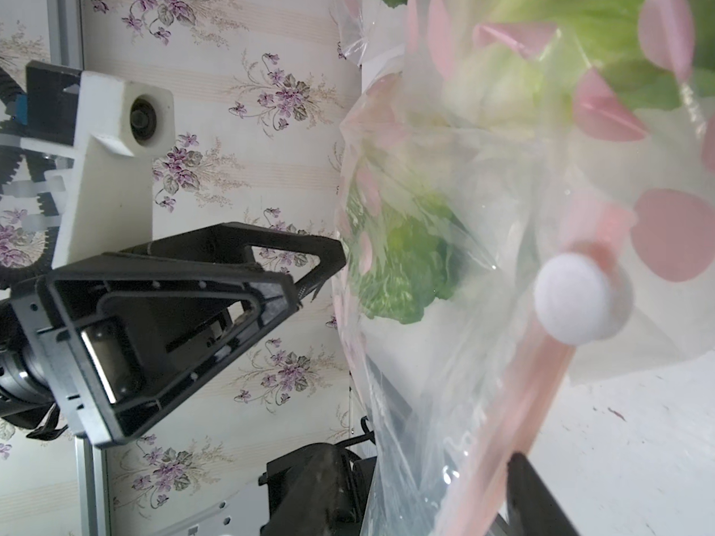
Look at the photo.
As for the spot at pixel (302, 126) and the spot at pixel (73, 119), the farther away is the spot at pixel (302, 126).
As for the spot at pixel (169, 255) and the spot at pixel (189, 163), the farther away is the spot at pixel (189, 163).
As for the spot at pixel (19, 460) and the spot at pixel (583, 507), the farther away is the spot at pixel (19, 460).
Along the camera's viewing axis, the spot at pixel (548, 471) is 9.0 inches out.
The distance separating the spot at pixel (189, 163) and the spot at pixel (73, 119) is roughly 18.8 inches.
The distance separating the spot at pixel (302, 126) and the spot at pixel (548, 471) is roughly 23.6 inches.
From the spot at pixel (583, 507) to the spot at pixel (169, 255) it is 10.1 inches.
